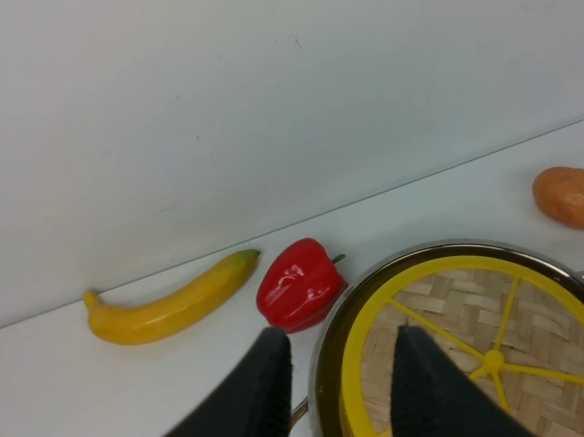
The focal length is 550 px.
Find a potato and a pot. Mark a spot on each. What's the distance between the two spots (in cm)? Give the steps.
Potato: pixel (575, 195), depth ~ 57.6 cm
Pot: pixel (326, 403), depth ~ 45.7 cm
Offset across the image ~ 31.2 cm
Depth offset = 57.6 - 45.7 = 11.9 cm
Total distance = sqrt(offset across the image**2 + depth offset**2) = sqrt(31.2**2 + 11.9**2) = 33.4 cm
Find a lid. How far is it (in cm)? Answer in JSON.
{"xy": [509, 324], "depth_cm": 44.8}
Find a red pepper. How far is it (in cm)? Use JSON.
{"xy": [301, 286], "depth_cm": 52.7}
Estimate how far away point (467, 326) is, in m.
0.446
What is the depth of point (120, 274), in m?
0.604
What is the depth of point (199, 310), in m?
0.560
